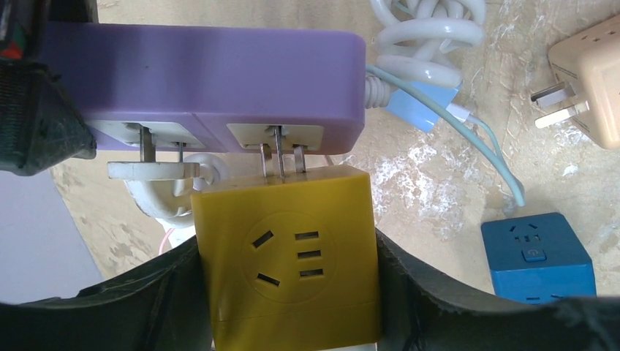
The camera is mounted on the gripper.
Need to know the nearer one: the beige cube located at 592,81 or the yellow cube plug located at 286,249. The yellow cube plug.
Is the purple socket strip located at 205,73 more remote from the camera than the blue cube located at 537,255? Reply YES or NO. NO.
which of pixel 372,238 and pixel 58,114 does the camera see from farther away Pixel 372,238.
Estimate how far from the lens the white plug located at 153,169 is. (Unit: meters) 0.105 meters.
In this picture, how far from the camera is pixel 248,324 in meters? 0.098 meters.
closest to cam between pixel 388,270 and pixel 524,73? Pixel 388,270.
